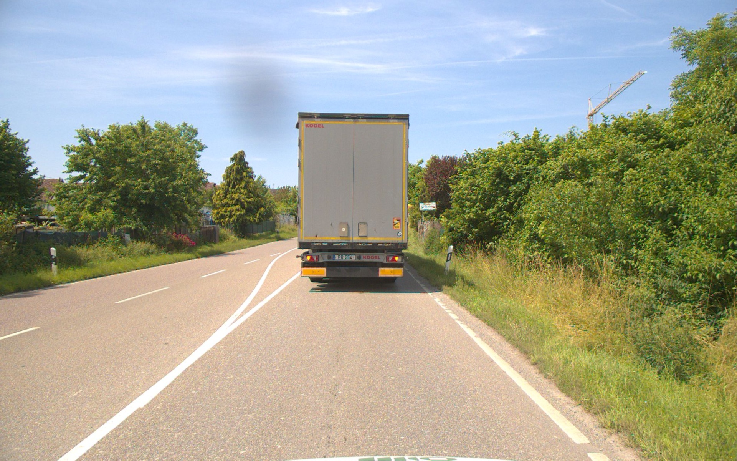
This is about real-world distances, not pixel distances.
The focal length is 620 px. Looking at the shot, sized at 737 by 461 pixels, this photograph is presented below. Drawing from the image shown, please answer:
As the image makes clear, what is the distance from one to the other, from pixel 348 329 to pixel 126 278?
1164 cm

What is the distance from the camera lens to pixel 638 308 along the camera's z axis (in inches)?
403

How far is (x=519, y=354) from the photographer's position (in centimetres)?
742

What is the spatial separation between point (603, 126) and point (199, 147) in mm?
62621

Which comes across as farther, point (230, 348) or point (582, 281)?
point (582, 281)

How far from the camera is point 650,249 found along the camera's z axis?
1056 cm

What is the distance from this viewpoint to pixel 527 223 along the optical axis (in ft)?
51.0

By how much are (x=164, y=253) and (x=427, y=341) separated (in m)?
24.9

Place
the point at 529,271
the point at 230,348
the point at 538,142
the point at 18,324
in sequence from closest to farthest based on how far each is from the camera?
1. the point at 230,348
2. the point at 18,324
3. the point at 529,271
4. the point at 538,142

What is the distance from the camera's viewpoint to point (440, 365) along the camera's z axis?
22.4 ft

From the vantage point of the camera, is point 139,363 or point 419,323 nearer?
point 139,363

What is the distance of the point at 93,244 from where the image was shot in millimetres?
26057

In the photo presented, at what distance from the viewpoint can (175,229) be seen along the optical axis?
1487 inches

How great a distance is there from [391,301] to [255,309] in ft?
9.36

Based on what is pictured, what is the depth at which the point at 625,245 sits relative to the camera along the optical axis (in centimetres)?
1173

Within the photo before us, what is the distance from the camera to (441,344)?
812cm

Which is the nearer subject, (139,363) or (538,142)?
(139,363)

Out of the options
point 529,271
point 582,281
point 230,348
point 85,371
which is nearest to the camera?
point 85,371

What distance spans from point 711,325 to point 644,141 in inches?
235

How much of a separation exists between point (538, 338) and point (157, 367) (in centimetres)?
460

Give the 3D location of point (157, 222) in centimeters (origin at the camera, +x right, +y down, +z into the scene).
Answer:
(-1113, -21, 3187)

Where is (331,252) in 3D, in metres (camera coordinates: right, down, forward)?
(-1.14, 0.65, 16.22)

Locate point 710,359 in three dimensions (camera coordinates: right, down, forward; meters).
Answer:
(4.41, 1.66, 8.14)
